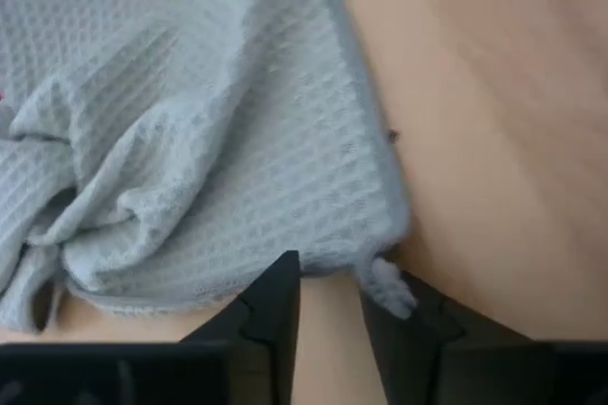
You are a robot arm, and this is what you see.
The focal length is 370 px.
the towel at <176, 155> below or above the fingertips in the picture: Above
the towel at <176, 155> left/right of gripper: Left
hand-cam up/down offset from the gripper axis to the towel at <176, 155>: Up 0.025 metres
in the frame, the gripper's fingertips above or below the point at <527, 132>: Below
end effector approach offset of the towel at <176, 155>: 0.044 metres
